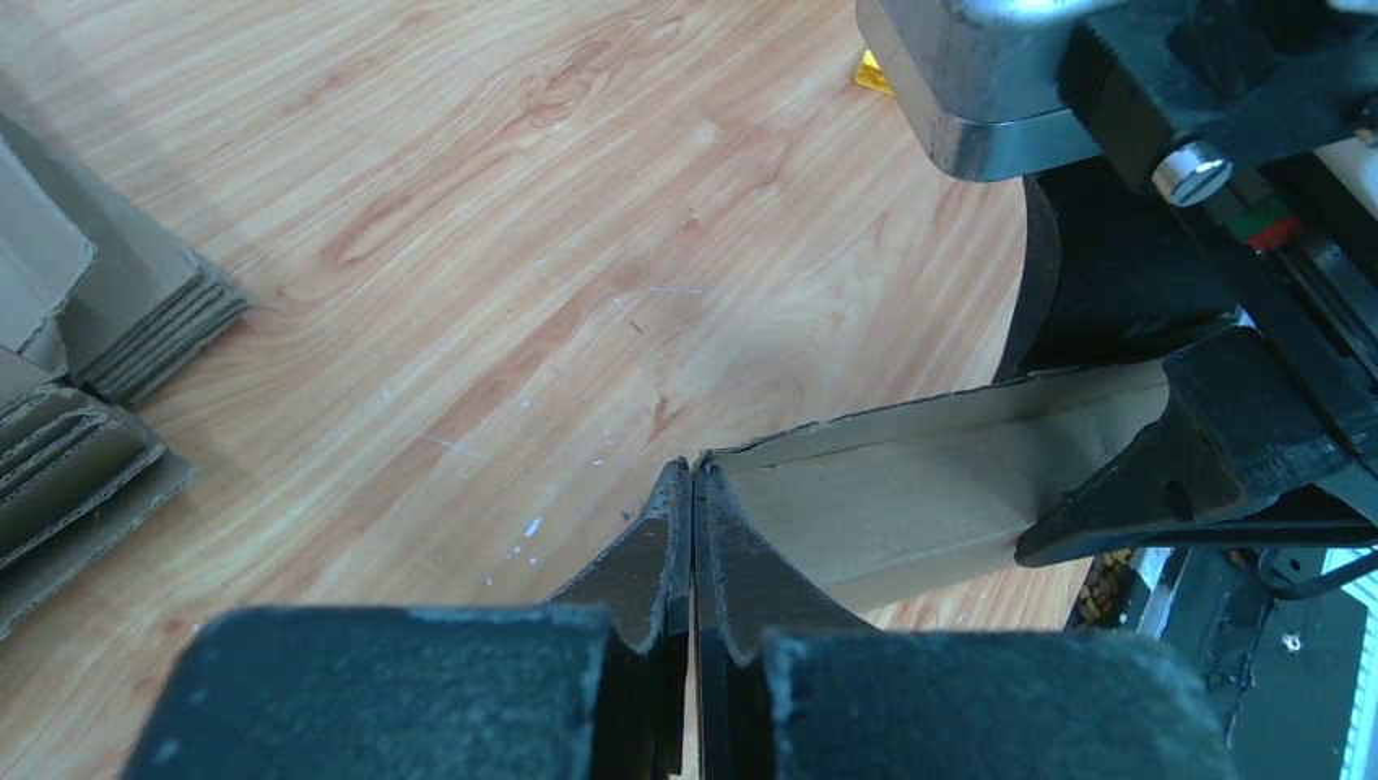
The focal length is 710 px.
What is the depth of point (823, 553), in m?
0.162
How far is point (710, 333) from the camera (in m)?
0.341
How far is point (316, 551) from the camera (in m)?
0.260
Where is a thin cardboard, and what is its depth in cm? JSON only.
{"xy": [892, 494], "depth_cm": 17.1}
